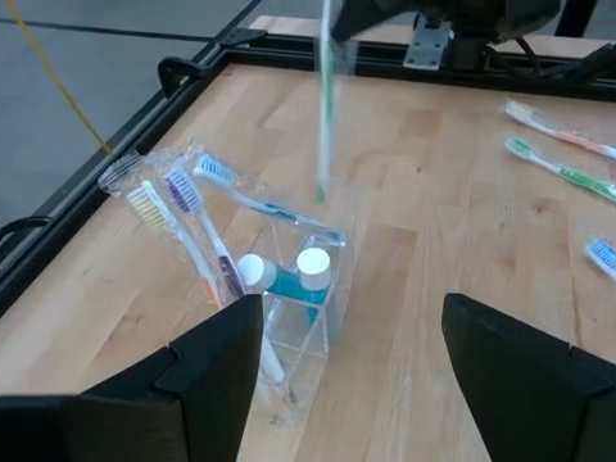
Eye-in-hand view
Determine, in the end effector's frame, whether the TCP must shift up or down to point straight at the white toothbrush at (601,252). Down
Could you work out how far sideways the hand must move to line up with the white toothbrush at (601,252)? Right: 24.5 centimeters
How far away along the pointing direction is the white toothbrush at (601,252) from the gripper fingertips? 24.3 centimeters
